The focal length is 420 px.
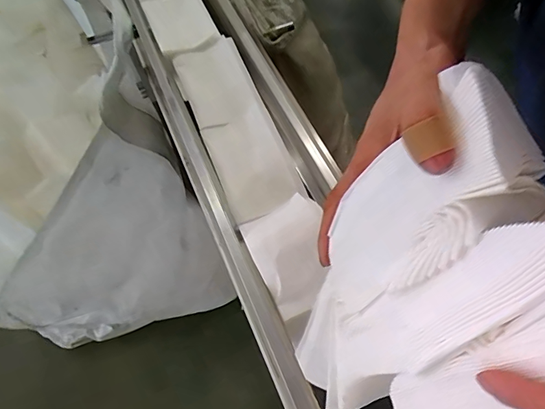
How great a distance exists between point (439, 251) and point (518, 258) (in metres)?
0.040

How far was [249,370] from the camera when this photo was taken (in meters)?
1.196

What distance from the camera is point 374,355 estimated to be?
0.870 feet

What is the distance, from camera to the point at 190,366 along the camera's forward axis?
3.974 feet

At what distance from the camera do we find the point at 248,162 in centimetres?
51.5

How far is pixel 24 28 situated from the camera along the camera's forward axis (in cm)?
112.9

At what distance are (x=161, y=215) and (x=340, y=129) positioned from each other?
21.03 inches

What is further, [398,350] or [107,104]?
[107,104]

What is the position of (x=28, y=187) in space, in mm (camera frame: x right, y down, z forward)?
(-575, -39, 1058)

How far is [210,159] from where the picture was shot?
505 mm

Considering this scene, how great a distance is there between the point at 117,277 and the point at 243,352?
484 millimetres

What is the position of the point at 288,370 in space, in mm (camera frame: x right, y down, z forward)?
(18, 177, 448)

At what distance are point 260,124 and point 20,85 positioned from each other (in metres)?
0.832

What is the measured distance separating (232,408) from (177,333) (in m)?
0.258

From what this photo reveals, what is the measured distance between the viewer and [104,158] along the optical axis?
777 millimetres

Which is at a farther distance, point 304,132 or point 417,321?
point 304,132

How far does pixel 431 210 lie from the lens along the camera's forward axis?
0.231m

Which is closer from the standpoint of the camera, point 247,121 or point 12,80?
point 247,121

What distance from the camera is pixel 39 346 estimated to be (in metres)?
1.251

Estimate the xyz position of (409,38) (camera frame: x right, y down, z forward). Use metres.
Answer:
(0.095, -0.114, 0.287)

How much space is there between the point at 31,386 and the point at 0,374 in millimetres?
83

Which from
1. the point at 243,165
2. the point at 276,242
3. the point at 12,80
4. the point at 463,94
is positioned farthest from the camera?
the point at 12,80

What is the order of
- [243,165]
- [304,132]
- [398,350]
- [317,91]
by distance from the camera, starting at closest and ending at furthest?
[398,350]
[243,165]
[304,132]
[317,91]
